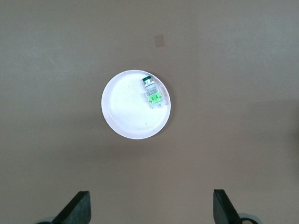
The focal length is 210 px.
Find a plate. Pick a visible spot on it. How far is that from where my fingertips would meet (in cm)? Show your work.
Where the fingertips would meet: at (153, 194), depth ≈ 16.4 cm
Plate: at (124, 113), depth ≈ 57.1 cm
Ahead = object depth - fingertip depth = 57.1 - 16.4 = 40.7 cm
Right of the fingertips ≈ -10.4 cm
Down from the fingertips ≈ -6.8 cm
Distance = √(ahead² + right² + down²) = √(40.7² + (-10.4)² + (-6.8)²) = 42.6 cm
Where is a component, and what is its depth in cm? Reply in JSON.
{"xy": [152, 95], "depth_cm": 53.0}
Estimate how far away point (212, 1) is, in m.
0.508
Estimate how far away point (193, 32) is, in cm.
52.4
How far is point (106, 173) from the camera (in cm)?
61.0
